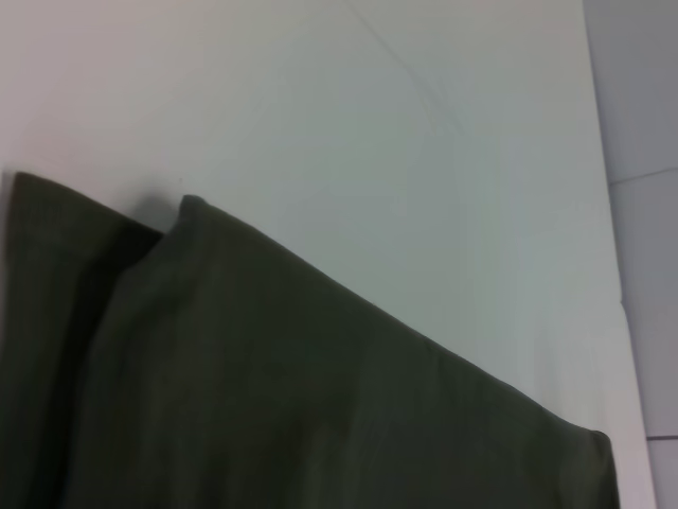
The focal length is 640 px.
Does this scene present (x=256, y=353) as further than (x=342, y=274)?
No

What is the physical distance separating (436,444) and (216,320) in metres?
0.192

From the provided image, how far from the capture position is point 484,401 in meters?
0.453

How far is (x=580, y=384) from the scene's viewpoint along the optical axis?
654mm

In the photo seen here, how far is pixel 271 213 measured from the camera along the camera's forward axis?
0.301 m

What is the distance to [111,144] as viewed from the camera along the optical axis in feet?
0.773

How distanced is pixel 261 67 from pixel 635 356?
760 mm

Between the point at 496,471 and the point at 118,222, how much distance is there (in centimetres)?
32.5

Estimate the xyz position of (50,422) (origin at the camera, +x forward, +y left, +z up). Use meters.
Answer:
(0.199, 0.086, -0.050)

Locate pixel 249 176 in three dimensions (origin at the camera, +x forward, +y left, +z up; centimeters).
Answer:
(29.4, 3.7, 3.7)

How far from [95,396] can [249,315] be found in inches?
2.96

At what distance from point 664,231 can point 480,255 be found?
53.8cm

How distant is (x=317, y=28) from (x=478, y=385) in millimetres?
258

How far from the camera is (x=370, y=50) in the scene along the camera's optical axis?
1.390ft

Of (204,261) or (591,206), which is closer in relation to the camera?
(204,261)

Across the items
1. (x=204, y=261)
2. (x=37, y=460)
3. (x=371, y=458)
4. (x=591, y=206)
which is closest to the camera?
(x=37, y=460)

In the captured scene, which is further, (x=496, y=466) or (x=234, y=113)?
(x=496, y=466)

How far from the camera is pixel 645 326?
89.3 cm

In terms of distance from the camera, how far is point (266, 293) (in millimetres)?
282

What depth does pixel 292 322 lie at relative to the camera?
0.971 ft

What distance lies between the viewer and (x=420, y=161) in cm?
45.1

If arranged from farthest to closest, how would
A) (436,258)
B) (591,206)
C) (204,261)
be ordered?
(591,206) → (436,258) → (204,261)

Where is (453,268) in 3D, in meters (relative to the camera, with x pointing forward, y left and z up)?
(0.461, -0.087, -0.007)
